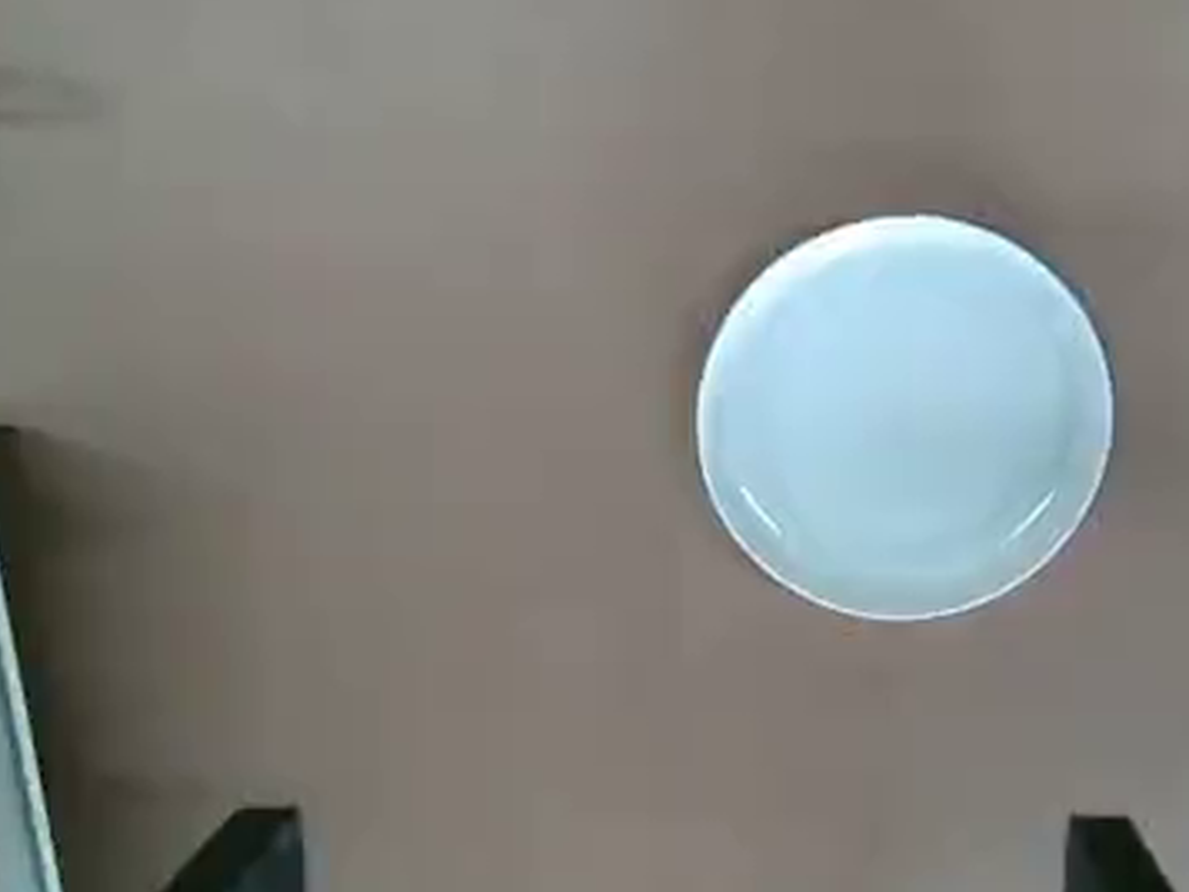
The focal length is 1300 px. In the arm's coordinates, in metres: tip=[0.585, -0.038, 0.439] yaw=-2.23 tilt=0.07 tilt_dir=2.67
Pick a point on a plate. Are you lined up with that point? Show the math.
Plate: pixel (907, 377)
Going straight down, the gripper lands at: (746, 336)
Gap right in the image: about 0.073 m
Gap up in the image: about -0.021 m
Image right, in the arm's axes = (cos(yaw), sin(yaw)) = (cos(-2.23), sin(-2.23)) = (-0.612, -0.790)
Image up, in the arm's axes = (-sin(yaw), cos(yaw)) = (0.790, -0.612)
Move = gap right * image right + gap up * image up = 0.073 * (-0.612, -0.790) + (-0.021) * (0.790, -0.612) = (-0.061, -0.045) m
Goal = tip + move = (0.585, -0.038) + (-0.061, -0.045) = (0.524, -0.083) m
Length of the move = sqrt((-0.061)^2 + (-0.045)^2) = 0.076 m
Lined up (within 0.02 m)? 0.076 >= 0.02, so no
